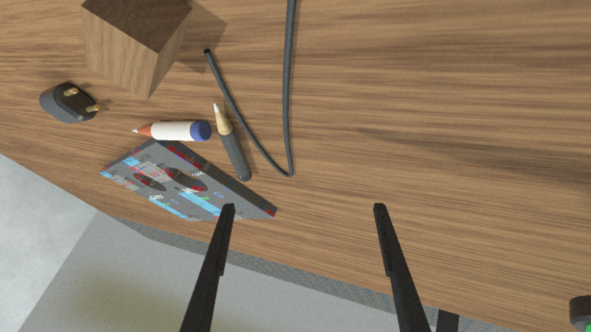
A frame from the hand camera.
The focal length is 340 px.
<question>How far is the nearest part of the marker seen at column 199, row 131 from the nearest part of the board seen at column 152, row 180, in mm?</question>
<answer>4</answer>
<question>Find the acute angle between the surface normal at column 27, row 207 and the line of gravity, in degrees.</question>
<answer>90</answer>
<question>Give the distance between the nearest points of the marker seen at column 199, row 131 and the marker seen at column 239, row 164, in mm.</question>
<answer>10</answer>
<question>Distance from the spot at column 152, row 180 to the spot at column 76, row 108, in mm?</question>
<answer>167</answer>
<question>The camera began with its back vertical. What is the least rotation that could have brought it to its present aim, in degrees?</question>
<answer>26</answer>
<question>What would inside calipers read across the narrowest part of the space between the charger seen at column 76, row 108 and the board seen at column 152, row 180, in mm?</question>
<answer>48</answer>
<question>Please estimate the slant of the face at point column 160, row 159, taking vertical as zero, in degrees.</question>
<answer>90</answer>
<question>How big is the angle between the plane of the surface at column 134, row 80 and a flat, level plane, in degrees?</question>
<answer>0</answer>
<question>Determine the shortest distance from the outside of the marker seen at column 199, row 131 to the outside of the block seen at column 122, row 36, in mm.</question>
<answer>55</answer>
